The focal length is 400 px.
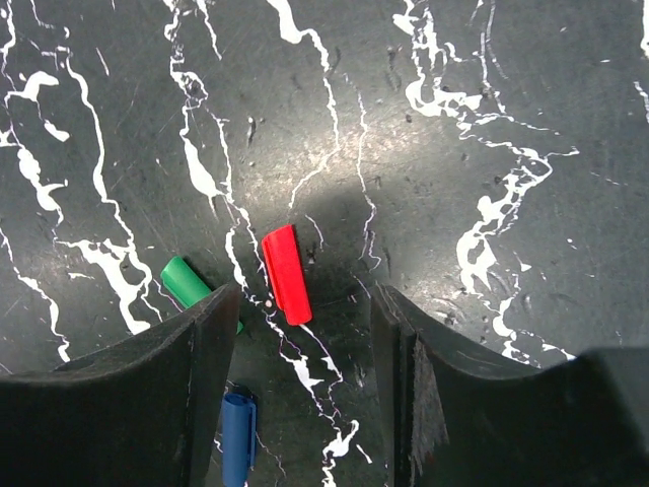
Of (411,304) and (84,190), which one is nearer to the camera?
(411,304)

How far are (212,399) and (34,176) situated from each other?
0.14 m

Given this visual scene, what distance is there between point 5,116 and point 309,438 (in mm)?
196

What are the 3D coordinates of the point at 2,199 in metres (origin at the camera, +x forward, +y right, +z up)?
(0.173, -0.142, 0.021)

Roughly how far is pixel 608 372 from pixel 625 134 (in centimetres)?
17.6

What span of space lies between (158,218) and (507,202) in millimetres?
151

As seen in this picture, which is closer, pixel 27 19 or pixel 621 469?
pixel 621 469

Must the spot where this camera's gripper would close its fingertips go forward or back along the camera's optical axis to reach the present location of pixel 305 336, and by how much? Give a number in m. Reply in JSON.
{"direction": "forward", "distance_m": 0.030}

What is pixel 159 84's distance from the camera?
16.7cm

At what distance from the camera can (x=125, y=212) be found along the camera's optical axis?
17.4 cm

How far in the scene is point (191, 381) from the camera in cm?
8.6

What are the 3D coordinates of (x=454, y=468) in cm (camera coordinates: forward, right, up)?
(7.0, 2.3, -3.9)

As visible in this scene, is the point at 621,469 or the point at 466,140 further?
the point at 466,140

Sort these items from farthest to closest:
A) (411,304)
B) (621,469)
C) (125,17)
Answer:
1. (125,17)
2. (411,304)
3. (621,469)

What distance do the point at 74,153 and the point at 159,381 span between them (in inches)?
5.71

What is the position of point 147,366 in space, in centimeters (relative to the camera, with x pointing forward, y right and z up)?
(7.0, -3.2, -2.1)

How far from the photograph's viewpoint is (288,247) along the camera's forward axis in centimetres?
16.5

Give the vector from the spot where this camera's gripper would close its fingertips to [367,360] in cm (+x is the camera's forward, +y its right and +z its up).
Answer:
(3.1, 2.7, -3.4)

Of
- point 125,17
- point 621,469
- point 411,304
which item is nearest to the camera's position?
point 621,469

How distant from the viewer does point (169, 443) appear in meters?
0.07

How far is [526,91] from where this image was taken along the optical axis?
0.17 meters

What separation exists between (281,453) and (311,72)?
0.17 metres

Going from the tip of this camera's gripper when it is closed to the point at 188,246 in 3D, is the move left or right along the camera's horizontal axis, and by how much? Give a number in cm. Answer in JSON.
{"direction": "left", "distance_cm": 5.2}

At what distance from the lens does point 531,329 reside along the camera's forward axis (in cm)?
17.8

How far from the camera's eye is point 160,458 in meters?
0.07

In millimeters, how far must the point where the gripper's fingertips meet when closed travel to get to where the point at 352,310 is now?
37

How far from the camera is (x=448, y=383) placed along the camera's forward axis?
6.7 cm
